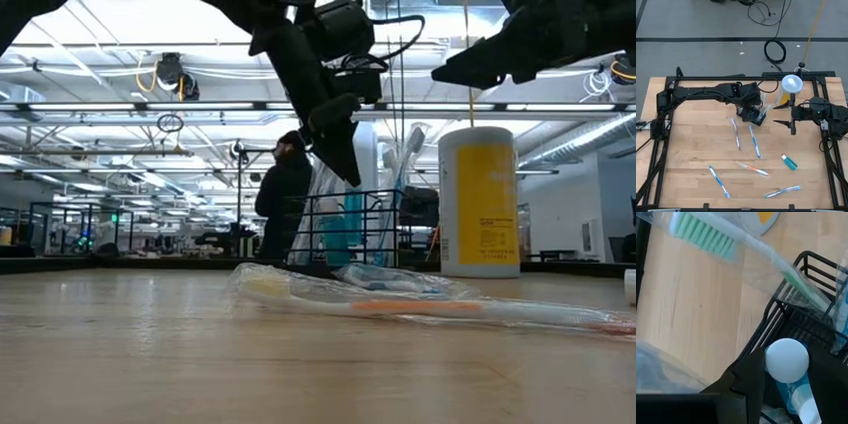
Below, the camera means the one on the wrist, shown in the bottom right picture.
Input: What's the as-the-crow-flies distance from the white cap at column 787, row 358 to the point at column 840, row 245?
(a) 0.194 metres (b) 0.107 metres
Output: (a) 0.194 metres
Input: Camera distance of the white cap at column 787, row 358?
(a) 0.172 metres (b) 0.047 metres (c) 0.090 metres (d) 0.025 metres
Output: (c) 0.090 metres
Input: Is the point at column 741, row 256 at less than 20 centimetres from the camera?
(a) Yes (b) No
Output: (a) Yes
